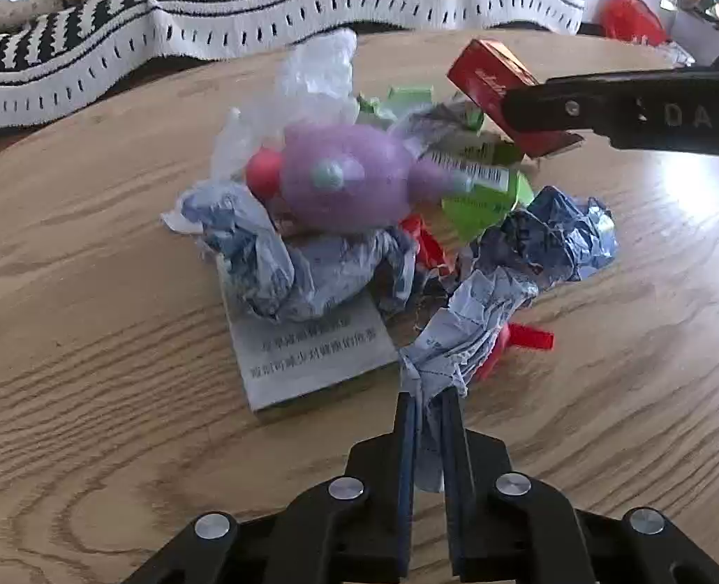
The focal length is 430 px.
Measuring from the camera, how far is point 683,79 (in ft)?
0.219

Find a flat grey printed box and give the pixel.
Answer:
(308, 348)

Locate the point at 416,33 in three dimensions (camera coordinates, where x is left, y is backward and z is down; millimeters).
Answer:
(-51, -393, -274)

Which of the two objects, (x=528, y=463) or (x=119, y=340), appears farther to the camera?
(x=119, y=340)

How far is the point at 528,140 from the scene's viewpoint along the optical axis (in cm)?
16.2

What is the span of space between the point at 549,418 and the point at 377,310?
76 mm

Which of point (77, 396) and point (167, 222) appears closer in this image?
point (77, 396)

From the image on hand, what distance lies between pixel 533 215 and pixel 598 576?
0.366 feet

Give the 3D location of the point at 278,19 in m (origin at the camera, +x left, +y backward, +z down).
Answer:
(0.176, -0.707, -0.529)

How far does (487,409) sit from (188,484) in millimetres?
112

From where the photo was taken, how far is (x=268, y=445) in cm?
14.2

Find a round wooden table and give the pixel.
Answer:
[36,403]

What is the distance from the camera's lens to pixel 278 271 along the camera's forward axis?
0.133 m

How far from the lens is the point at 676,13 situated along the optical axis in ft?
5.356

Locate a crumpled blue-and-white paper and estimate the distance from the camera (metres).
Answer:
[490, 292], 0.131 metres

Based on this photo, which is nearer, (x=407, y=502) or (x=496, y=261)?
(x=407, y=502)

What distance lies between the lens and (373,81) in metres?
0.312

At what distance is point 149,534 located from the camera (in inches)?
4.75

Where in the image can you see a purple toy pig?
(344,180)

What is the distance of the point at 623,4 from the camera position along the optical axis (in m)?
1.520

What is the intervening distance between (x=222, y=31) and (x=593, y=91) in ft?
2.602
